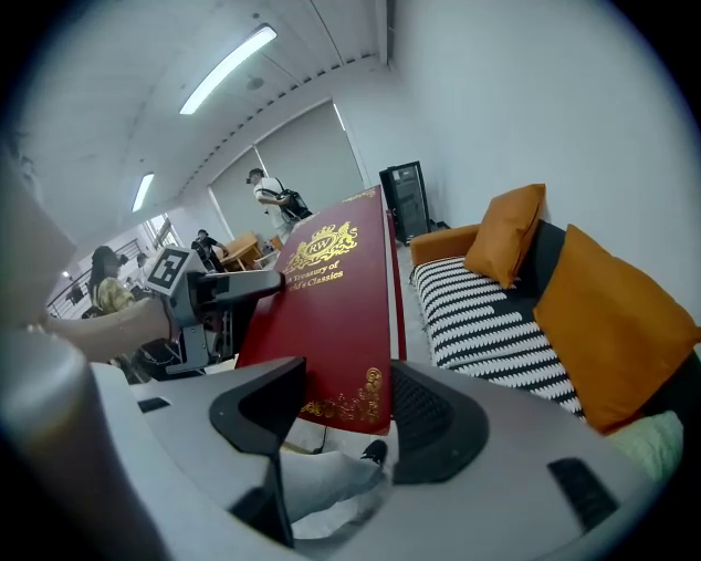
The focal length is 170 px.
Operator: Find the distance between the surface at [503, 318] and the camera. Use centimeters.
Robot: About 52.7 cm.
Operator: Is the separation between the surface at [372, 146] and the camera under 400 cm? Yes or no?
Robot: Yes.
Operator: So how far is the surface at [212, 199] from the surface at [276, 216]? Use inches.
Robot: About 107.5 in.
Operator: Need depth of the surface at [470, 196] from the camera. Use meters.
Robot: About 1.219 m.
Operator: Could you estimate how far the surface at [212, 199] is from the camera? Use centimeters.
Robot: About 303.3 cm.
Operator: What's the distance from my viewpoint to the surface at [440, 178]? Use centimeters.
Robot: About 179.4 cm.
